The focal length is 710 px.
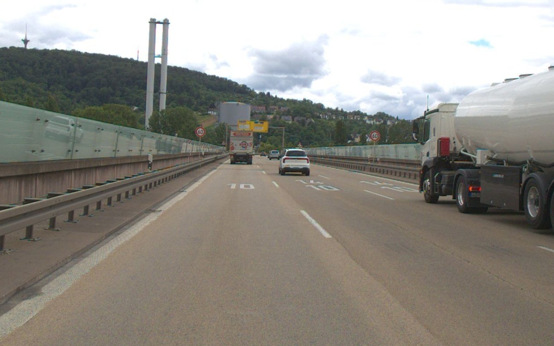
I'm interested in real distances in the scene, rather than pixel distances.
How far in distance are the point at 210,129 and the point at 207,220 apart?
39106 millimetres

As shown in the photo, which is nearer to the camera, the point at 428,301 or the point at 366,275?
the point at 428,301

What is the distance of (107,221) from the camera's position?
1428 centimetres

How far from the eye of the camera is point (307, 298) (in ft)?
25.0

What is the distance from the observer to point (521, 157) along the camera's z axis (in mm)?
16026

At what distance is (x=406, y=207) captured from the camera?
20947 mm

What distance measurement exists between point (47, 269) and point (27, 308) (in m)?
1.74

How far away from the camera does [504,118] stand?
16.8 m

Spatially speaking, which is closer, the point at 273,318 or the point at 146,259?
the point at 273,318

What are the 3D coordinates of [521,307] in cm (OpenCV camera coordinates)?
(247, 130, 733)

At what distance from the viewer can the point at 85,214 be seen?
49.5ft

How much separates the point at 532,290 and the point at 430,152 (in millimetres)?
15223

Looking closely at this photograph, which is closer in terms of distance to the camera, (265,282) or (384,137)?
(265,282)

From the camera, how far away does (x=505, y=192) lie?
1815cm

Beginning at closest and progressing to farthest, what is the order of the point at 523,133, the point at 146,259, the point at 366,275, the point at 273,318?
the point at 273,318
the point at 366,275
the point at 146,259
the point at 523,133

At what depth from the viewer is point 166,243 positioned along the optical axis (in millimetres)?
11882

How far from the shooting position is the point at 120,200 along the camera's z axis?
18871 millimetres

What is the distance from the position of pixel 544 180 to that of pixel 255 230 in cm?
584

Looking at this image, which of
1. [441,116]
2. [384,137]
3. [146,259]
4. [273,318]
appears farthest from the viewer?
[384,137]

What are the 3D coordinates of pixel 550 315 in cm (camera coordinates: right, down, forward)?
(264, 131, 702)

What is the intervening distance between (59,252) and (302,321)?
15.2 feet

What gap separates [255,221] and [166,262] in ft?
20.4

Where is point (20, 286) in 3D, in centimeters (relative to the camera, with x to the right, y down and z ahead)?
(-269, 114, 746)
